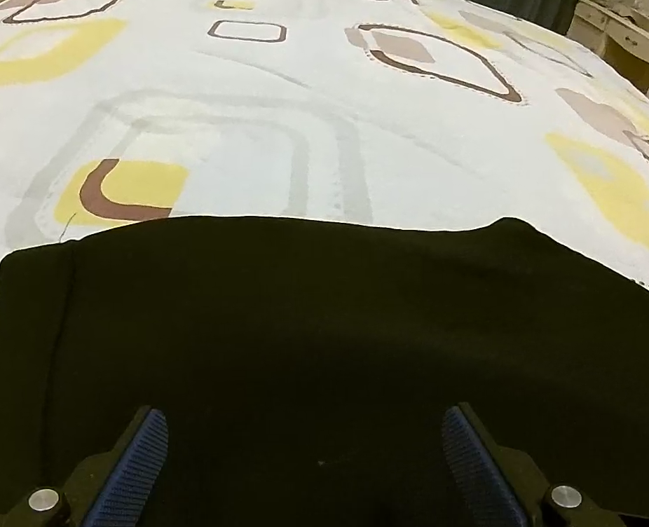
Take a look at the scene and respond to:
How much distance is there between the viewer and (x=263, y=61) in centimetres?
46.1

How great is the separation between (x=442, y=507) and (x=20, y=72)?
1.946 feet

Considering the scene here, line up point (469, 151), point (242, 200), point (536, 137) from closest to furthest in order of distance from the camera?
point (242, 200), point (469, 151), point (536, 137)

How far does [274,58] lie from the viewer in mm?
472

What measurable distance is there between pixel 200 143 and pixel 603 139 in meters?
0.58

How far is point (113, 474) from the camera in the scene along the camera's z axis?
75 mm

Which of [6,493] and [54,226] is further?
[54,226]

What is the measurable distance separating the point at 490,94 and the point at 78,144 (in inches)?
19.82

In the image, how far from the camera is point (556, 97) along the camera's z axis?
0.62 metres

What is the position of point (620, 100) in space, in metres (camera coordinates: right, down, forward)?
(0.727, -0.413, 0.819)

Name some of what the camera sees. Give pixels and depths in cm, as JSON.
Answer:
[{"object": "bed sheet", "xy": [197, 62], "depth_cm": 43.9}]

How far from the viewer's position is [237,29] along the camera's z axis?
0.55 metres

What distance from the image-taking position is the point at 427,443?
155 millimetres

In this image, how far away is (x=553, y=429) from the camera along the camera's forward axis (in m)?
0.17

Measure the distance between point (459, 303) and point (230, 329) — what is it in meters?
0.12

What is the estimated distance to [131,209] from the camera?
0.25 metres

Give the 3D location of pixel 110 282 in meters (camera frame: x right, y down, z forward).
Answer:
(-0.100, 0.008, 0.183)

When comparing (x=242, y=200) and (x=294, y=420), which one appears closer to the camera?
(x=294, y=420)
